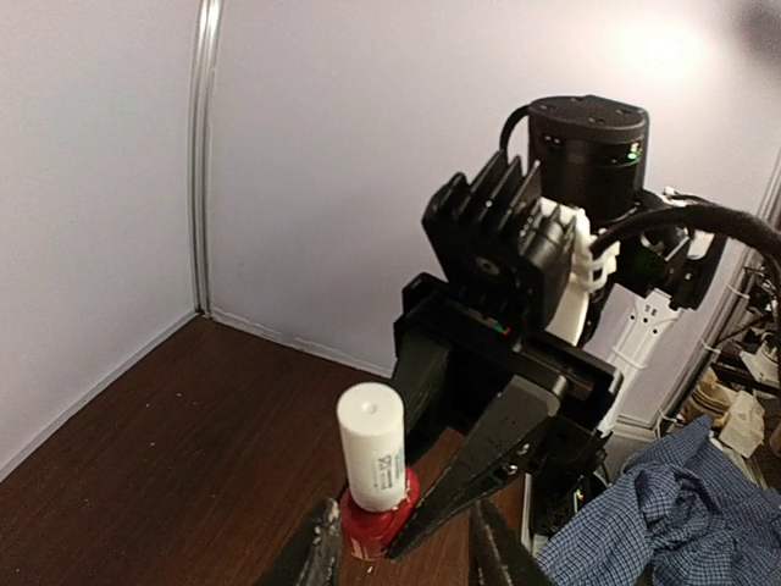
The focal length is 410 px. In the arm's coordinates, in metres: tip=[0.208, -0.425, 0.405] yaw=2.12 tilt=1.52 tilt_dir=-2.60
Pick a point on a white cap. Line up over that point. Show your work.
White cap: at (370, 409)
Spot straight below the gripper: below the picture
Error right in the picture ≈ -0.012 m
Error up in the picture ≈ 0.011 m
Picture right, in the arm's axes = (cos(yaw), sin(yaw)) = (cos(2.12), sin(2.12)) = (-0.522, 0.853)
Picture up, in the arm's axes = (-sin(yaw), cos(yaw)) = (-0.853, -0.522)
Move = error right × picture right + error up × picture up = -0.012 × (-0.522, 0.853) + 0.011 × (-0.853, -0.522) = (-0.003, -0.016) m
Target = tip + move = (0.208, -0.425) + (-0.003, -0.016) = (0.205, -0.441) m
Length of the move = √((-0.003)² + (-0.016)²) = 0.016 m
Lined up before moving (within 0.02 m)? 0.016 < 0.02, so yes
